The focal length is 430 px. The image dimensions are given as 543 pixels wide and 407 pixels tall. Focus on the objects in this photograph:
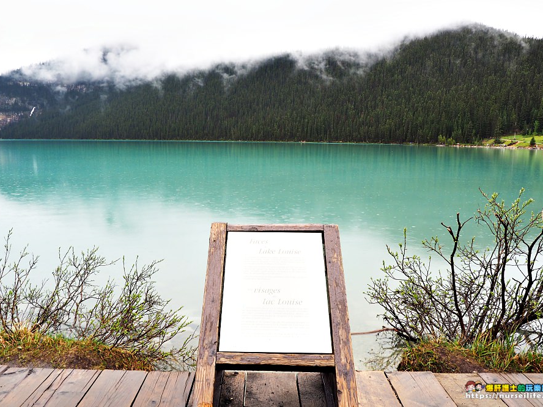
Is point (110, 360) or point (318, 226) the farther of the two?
point (110, 360)

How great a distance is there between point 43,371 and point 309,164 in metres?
36.6

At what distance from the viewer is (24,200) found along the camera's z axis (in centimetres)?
1851

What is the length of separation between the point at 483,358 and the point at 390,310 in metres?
1.07

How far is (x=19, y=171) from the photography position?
32344mm

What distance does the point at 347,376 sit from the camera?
2.29 metres

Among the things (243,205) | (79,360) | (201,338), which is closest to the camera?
(201,338)

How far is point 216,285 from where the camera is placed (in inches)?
102

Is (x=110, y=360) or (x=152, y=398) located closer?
(x=152, y=398)

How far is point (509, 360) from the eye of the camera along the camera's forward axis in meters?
3.39

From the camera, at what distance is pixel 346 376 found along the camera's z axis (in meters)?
2.29

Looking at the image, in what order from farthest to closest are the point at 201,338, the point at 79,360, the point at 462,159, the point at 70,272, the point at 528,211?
the point at 462,159
the point at 528,211
the point at 70,272
the point at 79,360
the point at 201,338

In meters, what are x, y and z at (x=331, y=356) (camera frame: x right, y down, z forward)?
(0.33, 0.84, 2.37)

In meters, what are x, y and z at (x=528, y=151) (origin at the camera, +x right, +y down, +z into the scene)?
(37.42, -7.62, 64.03)

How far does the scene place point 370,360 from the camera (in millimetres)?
4645

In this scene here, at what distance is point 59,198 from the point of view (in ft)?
62.5

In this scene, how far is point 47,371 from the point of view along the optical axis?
3.14 m

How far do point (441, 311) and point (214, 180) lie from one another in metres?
22.5

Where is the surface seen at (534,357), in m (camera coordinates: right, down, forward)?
(2.08, 1.22, 3.48)

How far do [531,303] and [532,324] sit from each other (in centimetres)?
161

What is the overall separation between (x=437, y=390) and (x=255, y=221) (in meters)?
11.3

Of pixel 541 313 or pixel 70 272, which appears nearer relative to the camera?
pixel 541 313

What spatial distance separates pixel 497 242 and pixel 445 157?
49.0 meters
